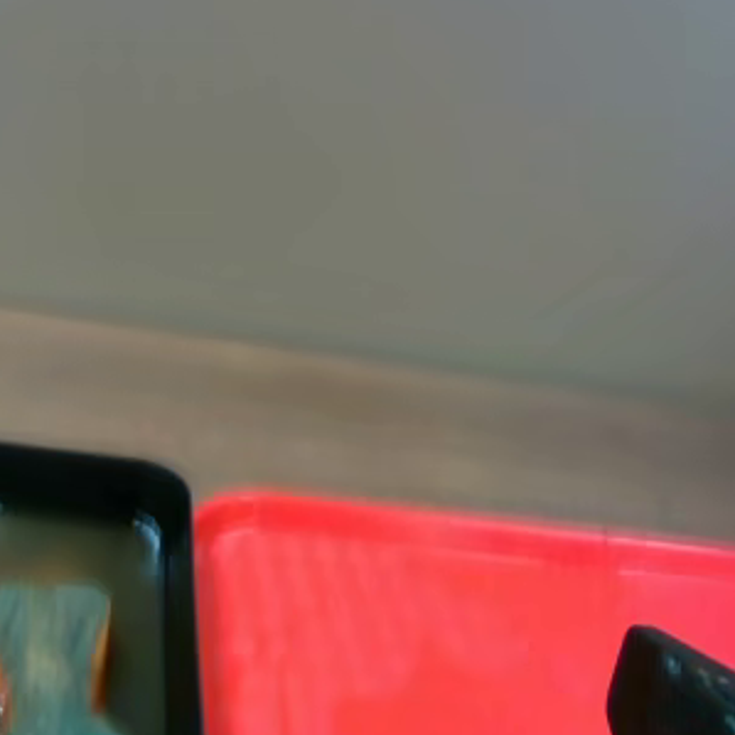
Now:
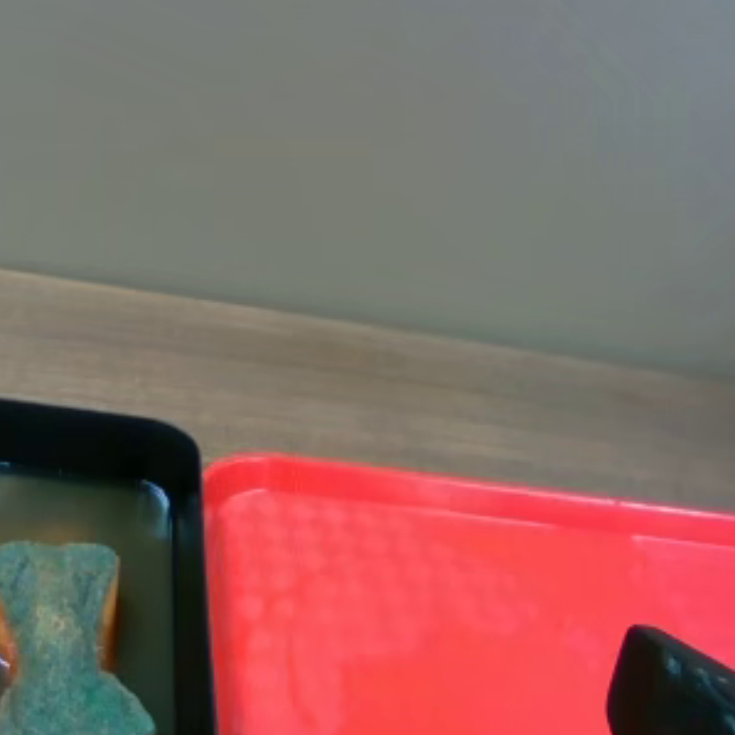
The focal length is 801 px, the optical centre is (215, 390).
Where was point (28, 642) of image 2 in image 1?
[19, 687]
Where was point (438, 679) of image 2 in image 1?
[428, 718]
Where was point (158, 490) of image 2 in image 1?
[149, 529]
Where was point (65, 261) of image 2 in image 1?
[58, 300]
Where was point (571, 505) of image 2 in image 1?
[560, 540]
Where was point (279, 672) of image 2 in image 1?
[269, 713]
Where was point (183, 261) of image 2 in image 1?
[175, 299]
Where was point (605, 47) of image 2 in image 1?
[585, 89]
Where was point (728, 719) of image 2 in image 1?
on the gripper
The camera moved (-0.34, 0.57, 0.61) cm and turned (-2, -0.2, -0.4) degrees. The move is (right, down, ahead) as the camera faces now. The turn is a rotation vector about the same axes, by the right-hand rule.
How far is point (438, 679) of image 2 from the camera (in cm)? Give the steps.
In image 1: (428, 718)
Lens distortion: small
Without the rotation = (428, 718) rotated by (2, 0.2, 0.4) degrees = (426, 688)
Shift in x = 426 − 438 = -12 px
Pixels from centre = 426 − 215 = 211 px
Depth = (focal length × move right − pixels from centre × move ahead) ÷ shift = (801 × (-0.34) − 211 × 0.61) ÷ (-12) = (-272.34 − 128.71) ÷ (-12) = -401.05 ÷ (-12) = 33.4 cm
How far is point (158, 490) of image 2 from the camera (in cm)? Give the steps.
In image 1: (149, 529)
Lens distortion: small
Without the rotation = (149, 529) rotated by (2, 0.2, 0.4) degrees = (151, 500)
Shift in y = 500 − 490 = 10 px
Pixels from centre = 500 − 390 = 110 px
Depth = (focal length × move down − pixels from centre × move ahead) ÷ shift = (801 × 0.57 − 110 × 0.61) ÷ 10 = (456.57 − 67.1) ÷ 10 = 389.47 ÷ 10 = 38.9 cm
